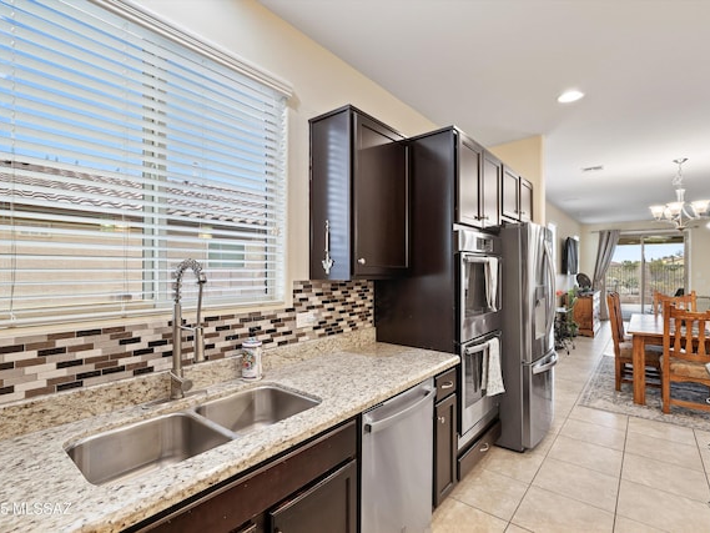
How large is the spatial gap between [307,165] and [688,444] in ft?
11.5

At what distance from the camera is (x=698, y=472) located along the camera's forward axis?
2.29m

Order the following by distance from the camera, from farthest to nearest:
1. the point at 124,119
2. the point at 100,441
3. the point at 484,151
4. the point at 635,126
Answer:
1. the point at 635,126
2. the point at 484,151
3. the point at 124,119
4. the point at 100,441

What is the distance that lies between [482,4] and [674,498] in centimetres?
298

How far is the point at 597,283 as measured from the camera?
904cm

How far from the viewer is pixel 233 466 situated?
3.03 ft

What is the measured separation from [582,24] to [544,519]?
2.68m

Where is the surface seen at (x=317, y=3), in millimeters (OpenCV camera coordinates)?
(-188, -1341, 1793)

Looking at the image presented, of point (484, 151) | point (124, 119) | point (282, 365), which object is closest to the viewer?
point (124, 119)

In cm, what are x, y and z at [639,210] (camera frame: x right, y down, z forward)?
(616, -121, 747)

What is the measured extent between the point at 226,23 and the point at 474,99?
1.88 metres

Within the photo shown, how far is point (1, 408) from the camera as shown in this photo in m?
1.07

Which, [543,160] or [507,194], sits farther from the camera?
[543,160]

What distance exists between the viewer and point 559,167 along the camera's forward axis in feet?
14.6

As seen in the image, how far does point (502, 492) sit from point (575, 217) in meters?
8.36

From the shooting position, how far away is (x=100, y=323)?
1287 mm

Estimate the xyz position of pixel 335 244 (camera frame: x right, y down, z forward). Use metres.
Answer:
(-0.11, -0.12, 1.92)

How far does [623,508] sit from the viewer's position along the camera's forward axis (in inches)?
77.7

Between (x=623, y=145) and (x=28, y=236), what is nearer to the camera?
(x=28, y=236)

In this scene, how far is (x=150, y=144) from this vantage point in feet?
4.85

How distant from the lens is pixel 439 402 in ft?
6.22

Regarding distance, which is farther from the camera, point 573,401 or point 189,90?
point 573,401

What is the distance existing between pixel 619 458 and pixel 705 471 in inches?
18.9
